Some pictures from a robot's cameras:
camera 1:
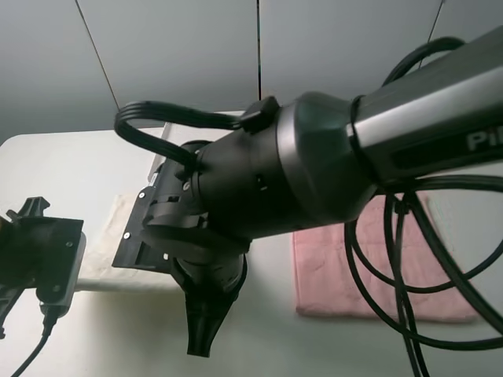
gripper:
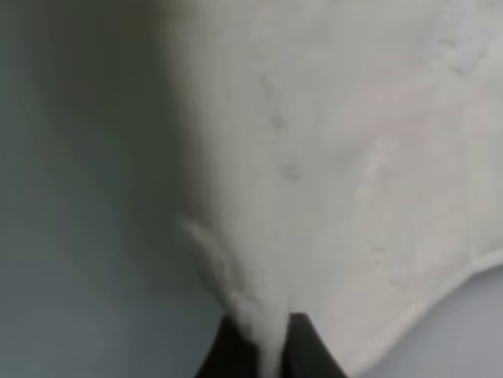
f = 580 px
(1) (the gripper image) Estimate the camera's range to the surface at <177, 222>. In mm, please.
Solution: 173mm.
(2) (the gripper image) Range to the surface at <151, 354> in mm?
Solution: 184mm.
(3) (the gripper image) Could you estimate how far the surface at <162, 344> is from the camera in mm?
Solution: 184mm.
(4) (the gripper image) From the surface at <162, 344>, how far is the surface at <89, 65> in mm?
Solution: 88mm.
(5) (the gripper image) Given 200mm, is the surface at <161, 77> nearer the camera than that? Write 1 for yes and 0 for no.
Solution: 1
